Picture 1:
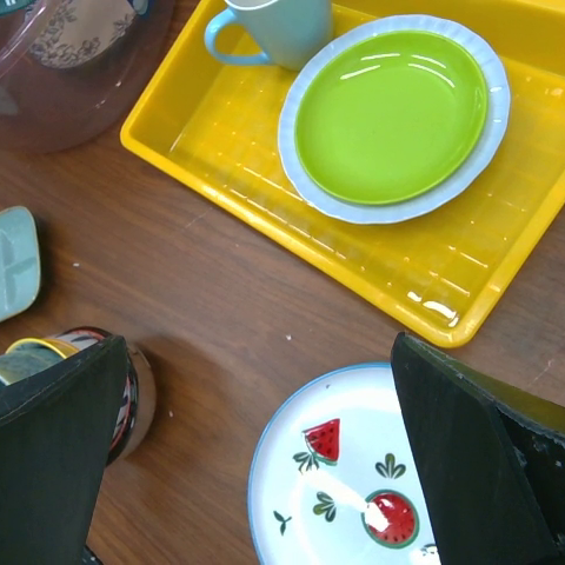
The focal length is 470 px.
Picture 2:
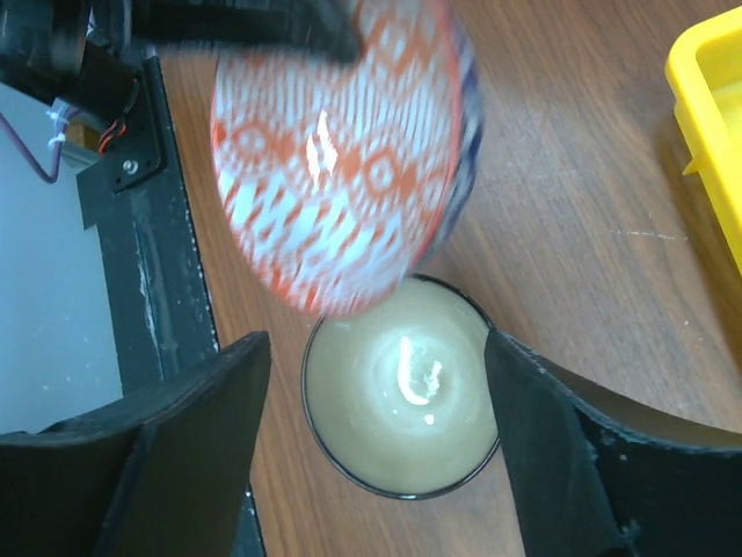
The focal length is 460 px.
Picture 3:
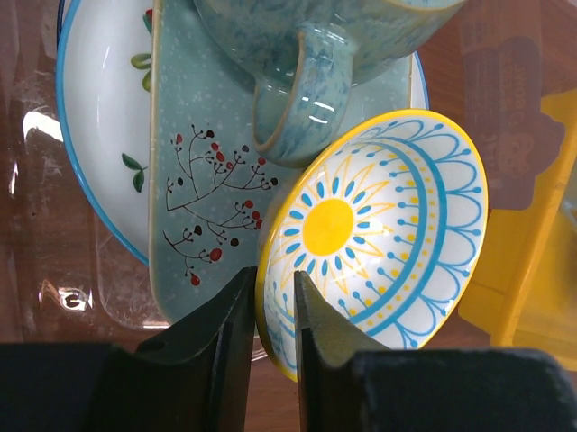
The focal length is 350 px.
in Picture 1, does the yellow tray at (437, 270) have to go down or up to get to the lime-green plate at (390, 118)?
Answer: Up.
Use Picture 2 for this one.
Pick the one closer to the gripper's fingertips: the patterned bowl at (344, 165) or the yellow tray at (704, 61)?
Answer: The patterned bowl.
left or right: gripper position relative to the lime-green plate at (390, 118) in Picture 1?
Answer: Left.
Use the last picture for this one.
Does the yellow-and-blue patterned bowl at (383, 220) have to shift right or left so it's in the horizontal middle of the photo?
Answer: Left.
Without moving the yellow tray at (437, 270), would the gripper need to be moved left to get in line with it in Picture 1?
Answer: No.
